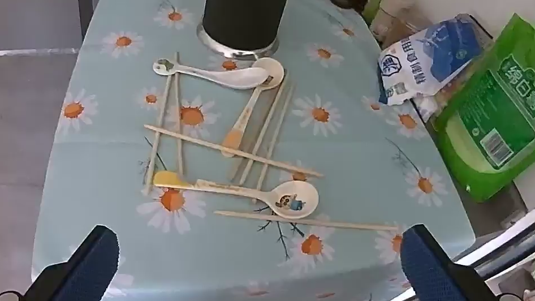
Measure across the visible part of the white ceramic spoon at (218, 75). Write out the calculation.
Real size ~ 13.6 cm
Edges: (154, 70), (266, 79)
Size in the image = sqrt((266 - 154)**2 + (79 - 70)**2) = 112 px
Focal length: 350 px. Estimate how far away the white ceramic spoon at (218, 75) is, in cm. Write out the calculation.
Depth = focal length * real size / size in the image = 350 * 13.6 / 112 = 42.5 cm
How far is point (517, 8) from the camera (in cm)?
35.4
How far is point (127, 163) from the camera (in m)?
0.32
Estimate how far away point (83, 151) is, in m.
0.32
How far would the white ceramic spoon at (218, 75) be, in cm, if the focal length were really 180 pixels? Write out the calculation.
Depth = focal length * real size / size in the image = 180 * 13.6 / 112 = 21.9 cm
